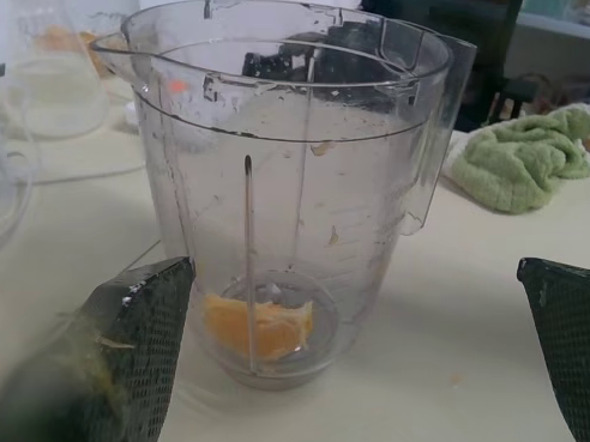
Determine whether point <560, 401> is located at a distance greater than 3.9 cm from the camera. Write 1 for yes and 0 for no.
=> 1
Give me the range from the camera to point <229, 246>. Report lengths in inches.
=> 6.9
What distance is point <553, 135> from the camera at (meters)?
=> 0.470
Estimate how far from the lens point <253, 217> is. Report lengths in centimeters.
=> 16.4
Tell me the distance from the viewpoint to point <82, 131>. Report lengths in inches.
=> 18.7
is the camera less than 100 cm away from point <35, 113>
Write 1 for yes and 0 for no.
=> 1
